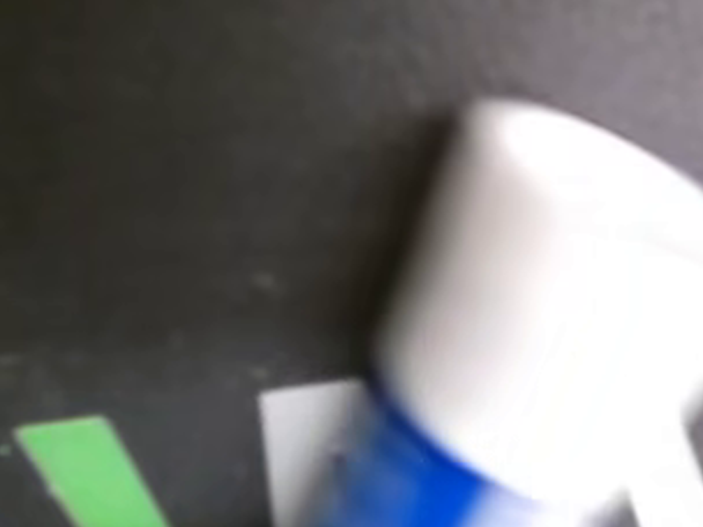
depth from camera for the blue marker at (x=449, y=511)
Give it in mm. About 62 millimetres.
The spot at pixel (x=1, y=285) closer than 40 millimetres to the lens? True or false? False.
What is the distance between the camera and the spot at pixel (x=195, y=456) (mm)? About 74 millimetres.
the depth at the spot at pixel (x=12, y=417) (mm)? About 73 millimetres.
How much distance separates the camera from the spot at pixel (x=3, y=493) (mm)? About 78 millimetres.
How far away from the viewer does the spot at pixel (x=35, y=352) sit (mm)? About 69 millimetres.
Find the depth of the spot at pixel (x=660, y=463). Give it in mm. About 69 millimetres.
